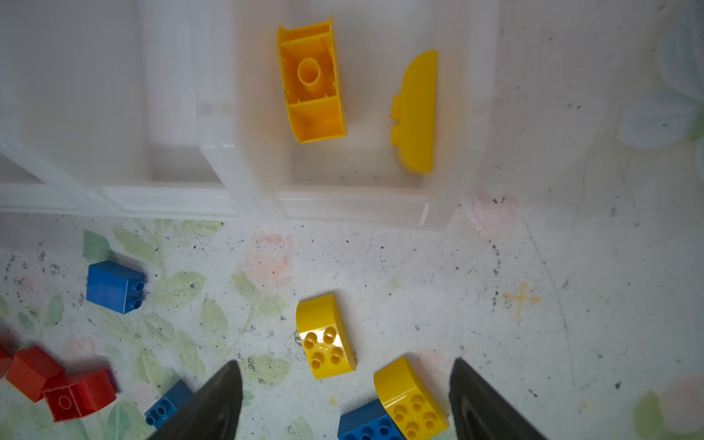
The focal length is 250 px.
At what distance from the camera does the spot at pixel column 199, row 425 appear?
67mm
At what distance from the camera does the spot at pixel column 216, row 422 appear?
76mm
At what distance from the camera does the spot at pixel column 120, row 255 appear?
231mm
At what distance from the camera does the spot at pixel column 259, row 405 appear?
235mm
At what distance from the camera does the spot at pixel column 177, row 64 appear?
192mm
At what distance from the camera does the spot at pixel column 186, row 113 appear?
197mm
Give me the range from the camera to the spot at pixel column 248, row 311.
224mm
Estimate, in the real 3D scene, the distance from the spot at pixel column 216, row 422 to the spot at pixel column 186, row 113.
205mm
